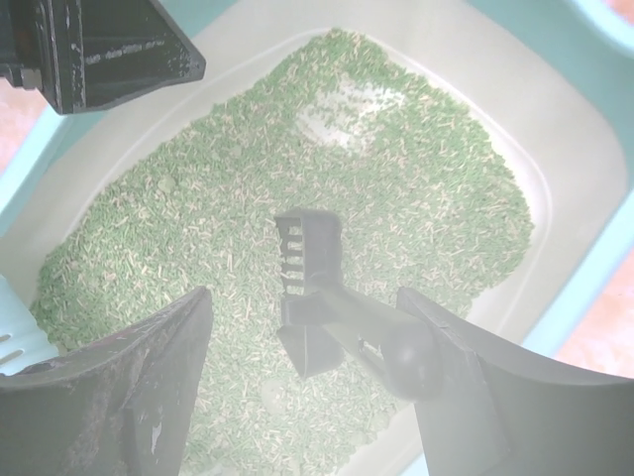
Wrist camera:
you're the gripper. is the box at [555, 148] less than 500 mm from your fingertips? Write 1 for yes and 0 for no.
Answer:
1
